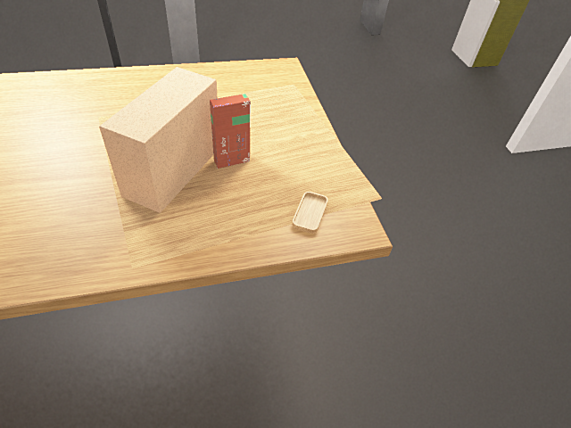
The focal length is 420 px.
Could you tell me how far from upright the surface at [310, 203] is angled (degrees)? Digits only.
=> 90
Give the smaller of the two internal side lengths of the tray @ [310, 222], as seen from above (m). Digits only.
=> 0.040
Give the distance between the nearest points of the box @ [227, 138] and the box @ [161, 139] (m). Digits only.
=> 0.010
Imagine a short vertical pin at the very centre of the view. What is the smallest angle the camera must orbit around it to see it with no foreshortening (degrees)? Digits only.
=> 48
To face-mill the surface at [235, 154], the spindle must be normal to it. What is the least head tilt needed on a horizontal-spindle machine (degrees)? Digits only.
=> 0
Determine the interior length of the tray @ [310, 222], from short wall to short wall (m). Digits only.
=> 0.081
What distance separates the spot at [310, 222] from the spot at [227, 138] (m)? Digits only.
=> 0.213
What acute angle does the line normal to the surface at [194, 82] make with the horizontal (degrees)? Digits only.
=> 90
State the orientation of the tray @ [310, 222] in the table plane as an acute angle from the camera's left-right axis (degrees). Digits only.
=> 72
